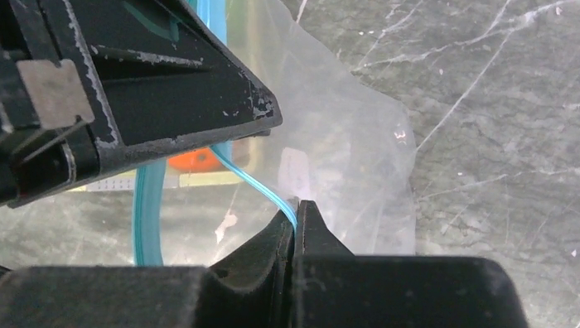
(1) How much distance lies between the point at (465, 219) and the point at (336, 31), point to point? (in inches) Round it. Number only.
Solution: 9
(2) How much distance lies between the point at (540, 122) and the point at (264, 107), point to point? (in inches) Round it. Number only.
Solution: 13
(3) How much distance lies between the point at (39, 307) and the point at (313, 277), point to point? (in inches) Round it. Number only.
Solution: 1
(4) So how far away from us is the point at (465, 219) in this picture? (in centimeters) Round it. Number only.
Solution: 35
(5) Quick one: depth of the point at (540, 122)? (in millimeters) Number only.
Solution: 348
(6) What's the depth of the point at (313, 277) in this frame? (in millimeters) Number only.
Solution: 33
